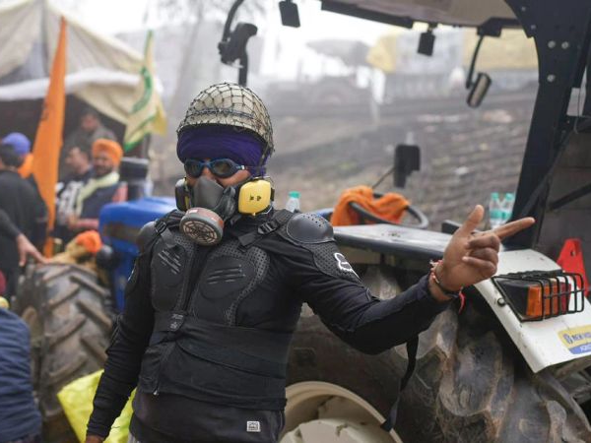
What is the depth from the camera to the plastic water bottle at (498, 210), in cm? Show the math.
Edges: (495, 191), (495, 227)
Physical size across the view ≈ 23.8 cm
Apparent size = 227 - 191 = 36 px
Focal length ≈ 900 px
Depth = focal length * physical size / apparent size = 900 * 23.8 / 36 = 595.0 cm
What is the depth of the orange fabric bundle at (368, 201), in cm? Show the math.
Edges: (333, 206), (410, 203)
Physical size across the view ≈ 39.1 cm
Apparent size = sqrt((410 - 333)^2 + (206 - 203)^2) = 77 px
Depth = focal length * physical size / apparent size = 900 * 39.1 / 77 = 457.0 cm
